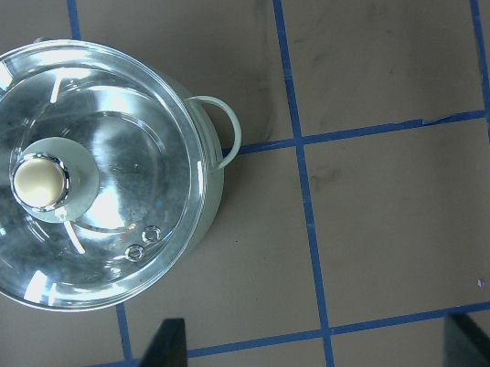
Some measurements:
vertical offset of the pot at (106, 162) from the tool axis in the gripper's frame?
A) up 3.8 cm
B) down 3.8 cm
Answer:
A) up 3.8 cm
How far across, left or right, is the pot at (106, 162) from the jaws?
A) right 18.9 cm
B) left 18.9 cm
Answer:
B) left 18.9 cm
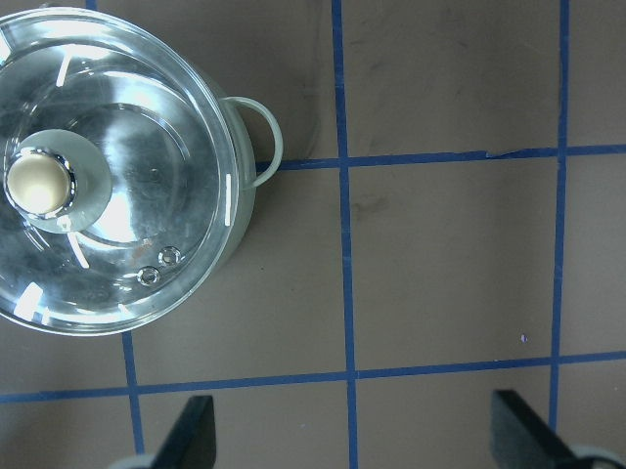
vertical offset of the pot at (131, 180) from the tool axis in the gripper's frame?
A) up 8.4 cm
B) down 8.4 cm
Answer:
A) up 8.4 cm
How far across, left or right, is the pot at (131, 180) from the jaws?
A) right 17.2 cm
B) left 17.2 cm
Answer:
B) left 17.2 cm
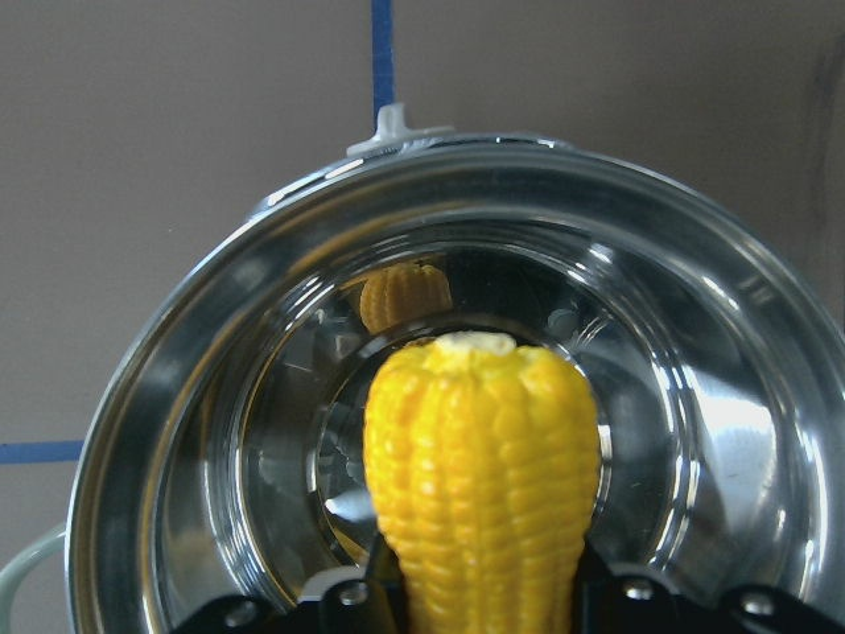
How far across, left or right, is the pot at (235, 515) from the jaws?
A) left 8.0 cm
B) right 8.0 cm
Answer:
A) left 8.0 cm
